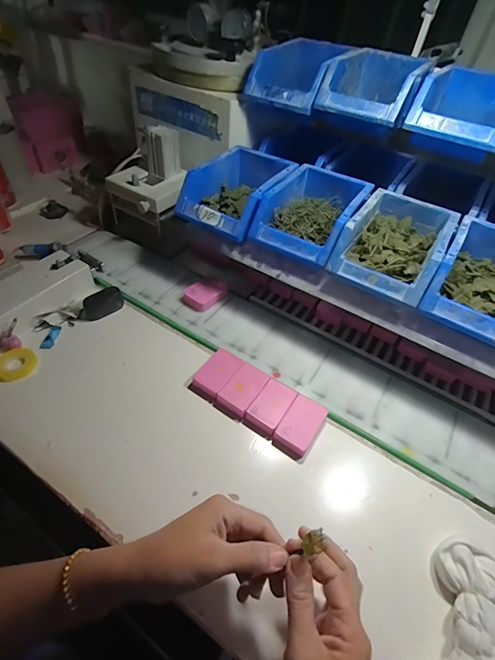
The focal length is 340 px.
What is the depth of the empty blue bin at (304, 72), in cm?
57.6
